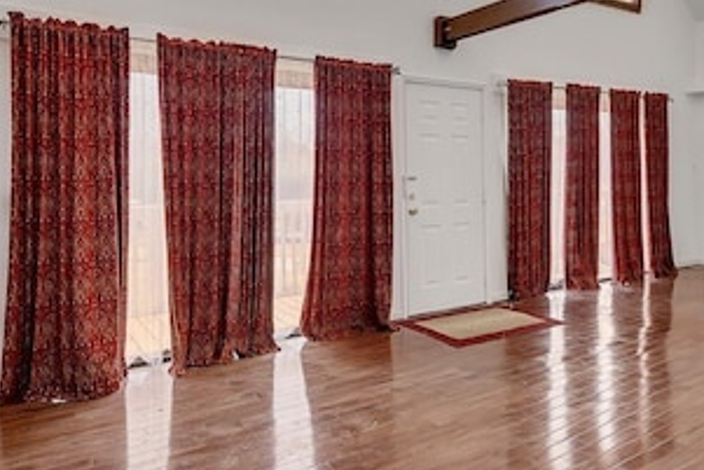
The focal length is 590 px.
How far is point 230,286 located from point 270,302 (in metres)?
0.32

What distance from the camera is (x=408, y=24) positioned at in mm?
4695

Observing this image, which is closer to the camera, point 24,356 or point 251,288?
point 24,356

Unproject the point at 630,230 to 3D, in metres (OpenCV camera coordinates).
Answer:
(3.03, -0.08, 6.40)

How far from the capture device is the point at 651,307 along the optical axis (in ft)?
17.2

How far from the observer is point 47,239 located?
3.24m

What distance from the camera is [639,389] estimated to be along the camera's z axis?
11.0ft

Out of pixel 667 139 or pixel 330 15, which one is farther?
pixel 667 139

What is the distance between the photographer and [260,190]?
396 centimetres

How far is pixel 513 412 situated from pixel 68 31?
3.18 m

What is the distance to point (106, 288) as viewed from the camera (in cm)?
341

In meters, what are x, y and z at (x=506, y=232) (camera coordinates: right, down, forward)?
(1.44, -0.05, 5.47)

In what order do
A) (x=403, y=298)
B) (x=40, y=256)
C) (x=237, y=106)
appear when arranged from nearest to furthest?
(x=40, y=256), (x=237, y=106), (x=403, y=298)

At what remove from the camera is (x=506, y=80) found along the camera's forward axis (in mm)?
5272

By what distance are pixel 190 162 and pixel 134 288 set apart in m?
0.86

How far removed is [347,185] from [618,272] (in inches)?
140

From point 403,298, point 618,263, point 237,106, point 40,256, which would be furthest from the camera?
point 618,263

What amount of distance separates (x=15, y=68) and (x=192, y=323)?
1793 millimetres

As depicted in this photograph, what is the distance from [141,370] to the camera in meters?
3.74

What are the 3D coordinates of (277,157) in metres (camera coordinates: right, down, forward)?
(-0.53, -0.57, 4.15)

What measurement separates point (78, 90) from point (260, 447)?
2170 millimetres

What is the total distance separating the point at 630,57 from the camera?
6.37 m

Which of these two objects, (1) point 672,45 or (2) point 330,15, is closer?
(2) point 330,15
